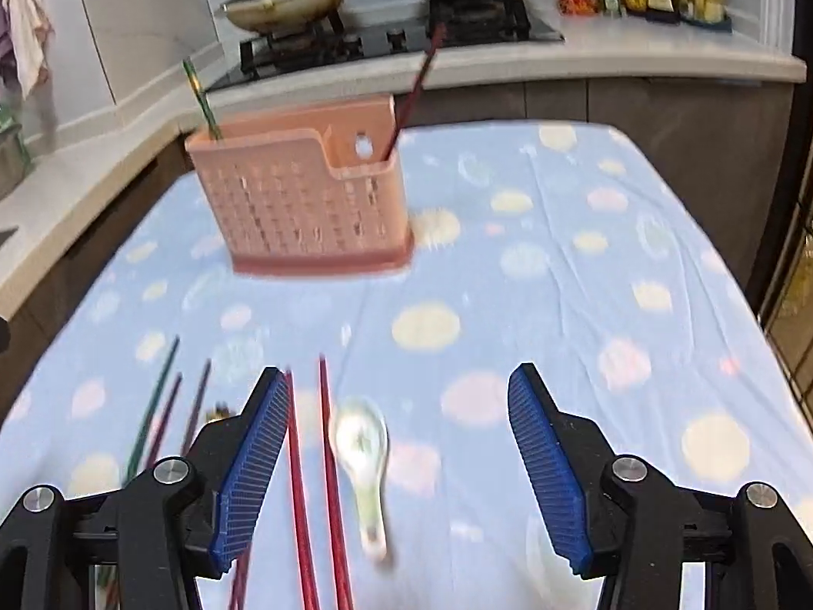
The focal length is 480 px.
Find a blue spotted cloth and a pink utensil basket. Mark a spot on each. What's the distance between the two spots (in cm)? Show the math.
Blue spotted cloth: pixel (559, 258), depth: about 41.5 cm
Pink utensil basket: pixel (303, 198), depth: about 40.0 cm
Difference across the image: about 23.2 cm
Depth difference = 41.5 - 40.0 = 1.5 cm
Total distance = sqrt(difference across the image^2 + depth difference^2) = sqrt(23.2^2 + 1.5^2) = 23.2 cm
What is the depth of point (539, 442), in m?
0.09
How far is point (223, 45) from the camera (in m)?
1.31
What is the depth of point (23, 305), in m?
0.48
